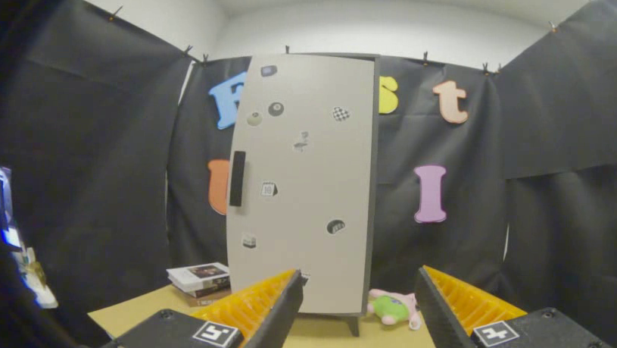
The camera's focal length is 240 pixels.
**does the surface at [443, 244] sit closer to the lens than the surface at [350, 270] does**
nope

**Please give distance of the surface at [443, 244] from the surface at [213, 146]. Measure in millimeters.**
1289 millimetres

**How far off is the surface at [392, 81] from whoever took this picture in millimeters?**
1154 millimetres

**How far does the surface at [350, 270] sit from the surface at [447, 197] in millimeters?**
768 millimetres

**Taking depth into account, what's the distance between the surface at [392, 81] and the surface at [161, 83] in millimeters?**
1306 millimetres

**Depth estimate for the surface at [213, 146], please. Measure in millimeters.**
1221 millimetres

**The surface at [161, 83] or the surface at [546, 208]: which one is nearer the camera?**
the surface at [546, 208]

